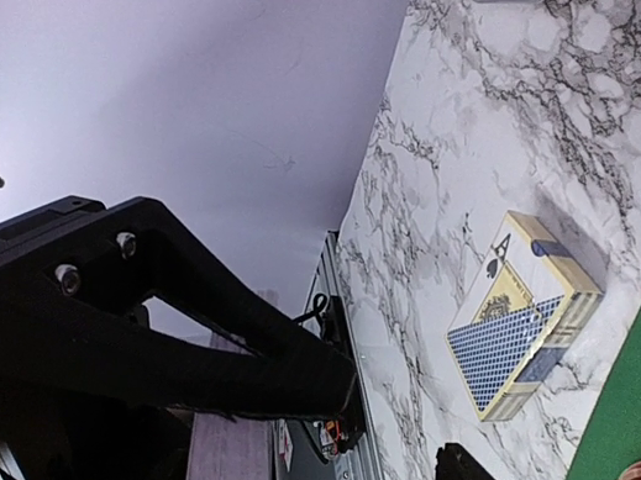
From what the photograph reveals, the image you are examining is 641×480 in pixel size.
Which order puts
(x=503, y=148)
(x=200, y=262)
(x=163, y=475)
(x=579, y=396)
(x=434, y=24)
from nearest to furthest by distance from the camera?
(x=163, y=475) → (x=200, y=262) → (x=579, y=396) → (x=503, y=148) → (x=434, y=24)

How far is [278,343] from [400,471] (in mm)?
287

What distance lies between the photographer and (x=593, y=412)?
14.6 cm

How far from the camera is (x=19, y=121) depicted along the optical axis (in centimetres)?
47.0

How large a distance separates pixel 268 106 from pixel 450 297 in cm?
34.6

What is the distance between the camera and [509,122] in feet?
0.78

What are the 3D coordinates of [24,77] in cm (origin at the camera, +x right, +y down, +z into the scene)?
(-38.3, -21.6, 43.3)

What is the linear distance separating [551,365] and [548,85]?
0.15 meters

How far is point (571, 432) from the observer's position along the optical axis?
0.16m

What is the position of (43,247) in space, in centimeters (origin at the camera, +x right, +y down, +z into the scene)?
(-6.0, 0.1, 7.9)

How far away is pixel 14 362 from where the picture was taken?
0.07m

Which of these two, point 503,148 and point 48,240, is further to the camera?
point 503,148

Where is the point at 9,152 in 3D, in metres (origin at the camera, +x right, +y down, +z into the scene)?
(-0.450, -0.132, 0.495)

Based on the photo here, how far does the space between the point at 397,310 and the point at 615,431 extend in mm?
245

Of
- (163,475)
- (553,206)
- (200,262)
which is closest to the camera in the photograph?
(163,475)

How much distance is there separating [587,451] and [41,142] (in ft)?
2.15

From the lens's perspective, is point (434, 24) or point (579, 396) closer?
point (579, 396)

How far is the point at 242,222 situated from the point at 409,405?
38.9 cm

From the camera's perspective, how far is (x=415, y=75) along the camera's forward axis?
1.259 feet

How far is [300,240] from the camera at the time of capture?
0.65m

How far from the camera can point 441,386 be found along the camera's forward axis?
0.909ft

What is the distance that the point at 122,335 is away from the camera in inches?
2.81
